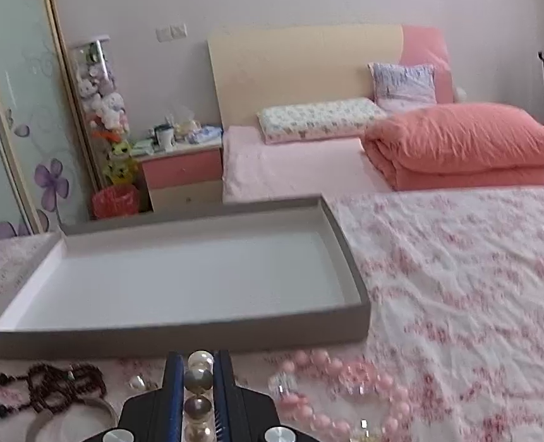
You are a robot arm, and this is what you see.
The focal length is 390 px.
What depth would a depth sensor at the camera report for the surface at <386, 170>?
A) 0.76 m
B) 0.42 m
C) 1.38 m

C

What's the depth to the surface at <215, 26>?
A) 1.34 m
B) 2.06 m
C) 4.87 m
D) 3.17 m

B

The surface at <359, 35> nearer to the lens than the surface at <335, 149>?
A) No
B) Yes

A

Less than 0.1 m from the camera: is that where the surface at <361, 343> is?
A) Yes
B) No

B

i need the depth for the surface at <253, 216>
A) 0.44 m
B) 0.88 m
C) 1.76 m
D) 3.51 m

A

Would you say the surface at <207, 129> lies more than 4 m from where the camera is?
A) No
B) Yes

A

